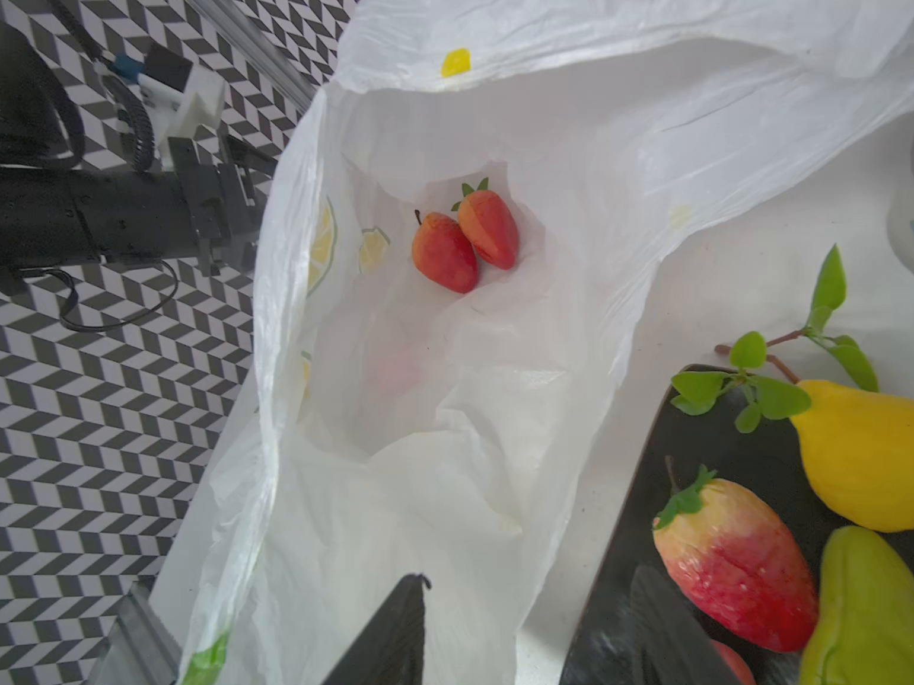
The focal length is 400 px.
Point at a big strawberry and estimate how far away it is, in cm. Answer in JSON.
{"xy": [729, 566], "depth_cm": 17.3}
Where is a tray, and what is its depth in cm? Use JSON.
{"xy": [699, 443], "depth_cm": 22.8}
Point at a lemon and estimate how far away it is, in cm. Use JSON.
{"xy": [883, 455], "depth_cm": 15.6}
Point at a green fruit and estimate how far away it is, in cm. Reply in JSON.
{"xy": [877, 615], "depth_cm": 14.7}
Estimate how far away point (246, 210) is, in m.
0.295
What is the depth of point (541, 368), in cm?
30.9
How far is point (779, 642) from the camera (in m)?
0.168
